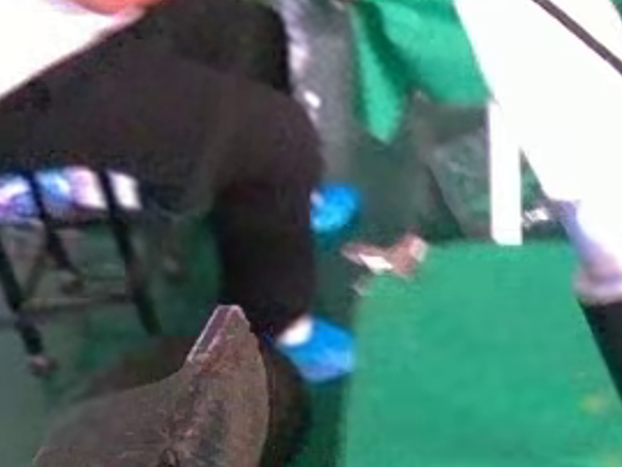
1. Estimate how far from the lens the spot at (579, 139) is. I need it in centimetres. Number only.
45.7
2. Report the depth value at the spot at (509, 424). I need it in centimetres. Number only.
72.0
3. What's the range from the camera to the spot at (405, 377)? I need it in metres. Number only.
0.781
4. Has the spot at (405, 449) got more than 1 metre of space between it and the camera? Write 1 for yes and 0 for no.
0
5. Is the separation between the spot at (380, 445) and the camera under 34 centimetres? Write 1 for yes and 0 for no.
0
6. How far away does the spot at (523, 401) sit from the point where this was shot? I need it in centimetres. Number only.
73.7
